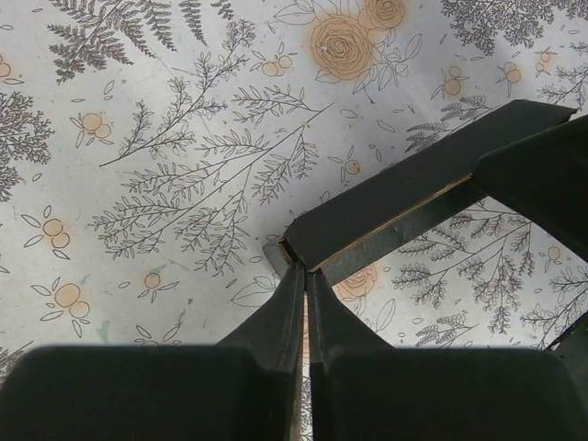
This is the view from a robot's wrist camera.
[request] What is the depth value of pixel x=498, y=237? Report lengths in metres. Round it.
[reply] around 0.25 metres
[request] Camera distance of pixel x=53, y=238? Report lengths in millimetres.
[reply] around 214 millimetres
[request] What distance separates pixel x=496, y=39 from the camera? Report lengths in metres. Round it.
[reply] around 0.26 metres
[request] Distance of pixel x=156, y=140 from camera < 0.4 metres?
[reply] yep
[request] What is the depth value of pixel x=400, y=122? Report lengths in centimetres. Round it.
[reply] around 25 centimetres
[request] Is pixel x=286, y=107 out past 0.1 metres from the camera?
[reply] yep
